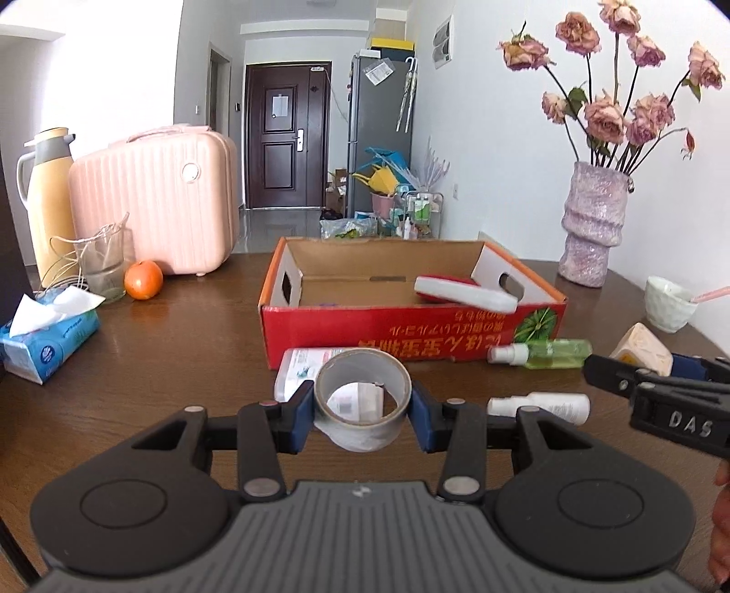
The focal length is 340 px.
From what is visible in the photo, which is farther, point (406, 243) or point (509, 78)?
point (509, 78)

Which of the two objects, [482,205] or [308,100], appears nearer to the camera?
[482,205]

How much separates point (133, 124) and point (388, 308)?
291.6 centimetres

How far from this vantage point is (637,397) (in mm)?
108

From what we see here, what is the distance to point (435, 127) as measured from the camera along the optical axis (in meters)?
2.158

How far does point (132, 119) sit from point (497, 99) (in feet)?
8.660

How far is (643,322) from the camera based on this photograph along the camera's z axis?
0.451 m

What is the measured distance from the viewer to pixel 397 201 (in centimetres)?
222.1

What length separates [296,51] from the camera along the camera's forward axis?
3.573 m

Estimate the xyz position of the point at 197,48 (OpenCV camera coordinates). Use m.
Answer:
(-1.498, -2.309, 2.154)

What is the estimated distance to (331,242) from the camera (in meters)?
0.503

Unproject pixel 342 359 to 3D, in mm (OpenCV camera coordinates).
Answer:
(-9, 25, 152)

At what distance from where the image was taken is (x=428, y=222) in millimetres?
2010

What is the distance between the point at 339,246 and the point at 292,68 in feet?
14.938

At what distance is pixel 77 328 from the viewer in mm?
307

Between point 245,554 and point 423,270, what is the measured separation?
1.709 ft

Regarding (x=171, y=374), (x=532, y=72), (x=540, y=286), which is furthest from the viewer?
(x=532, y=72)

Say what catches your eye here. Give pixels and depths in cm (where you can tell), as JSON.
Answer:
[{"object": "thermos", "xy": [44, 201]}, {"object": "white spray bottle", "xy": [566, 408], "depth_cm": 24.8}, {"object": "white cup", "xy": [669, 304]}, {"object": "pink case", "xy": [158, 212], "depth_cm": 45.1}, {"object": "tissue pack", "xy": [48, 333]}, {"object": "red cardboard box", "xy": [411, 338], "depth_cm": 32.4}]
